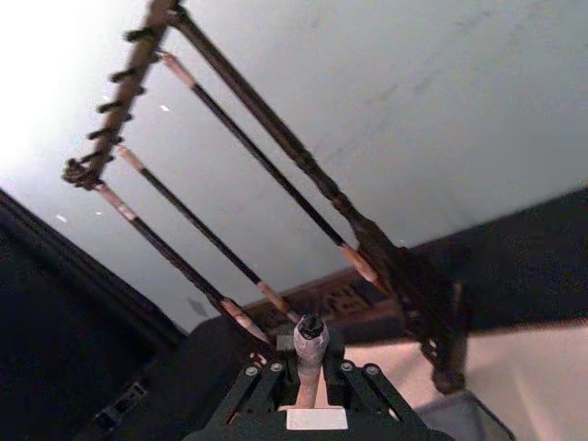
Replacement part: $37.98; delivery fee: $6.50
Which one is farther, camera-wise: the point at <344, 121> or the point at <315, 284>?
The point at <344, 121>.
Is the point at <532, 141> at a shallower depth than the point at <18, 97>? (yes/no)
Yes.
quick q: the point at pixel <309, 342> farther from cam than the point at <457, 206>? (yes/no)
No.
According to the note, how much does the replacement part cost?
$37.98
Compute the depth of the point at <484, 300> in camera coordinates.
0.318 meters.
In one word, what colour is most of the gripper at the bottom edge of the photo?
Black
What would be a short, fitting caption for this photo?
Long sticks in a rack
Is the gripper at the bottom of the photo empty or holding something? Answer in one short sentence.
The gripper is holding something.
